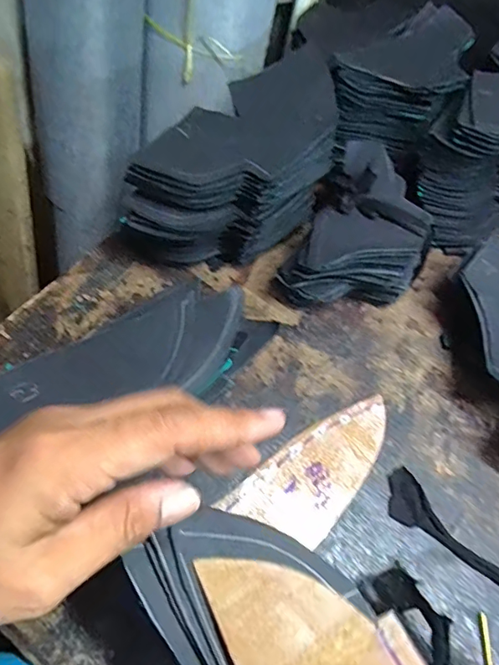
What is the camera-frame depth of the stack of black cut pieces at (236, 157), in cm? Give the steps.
Opposite edges: (124, 235), (334, 89)
Physical span across the line of sight: about 21.2 cm
Apparent span = sqrt((334 - 124)^2 + (235 - 89)^2) = 256 px
Focal length: about 490 px
Depth = focal length * physical span / apparent span = 490 * 21.2 / 256 = 40.6 cm
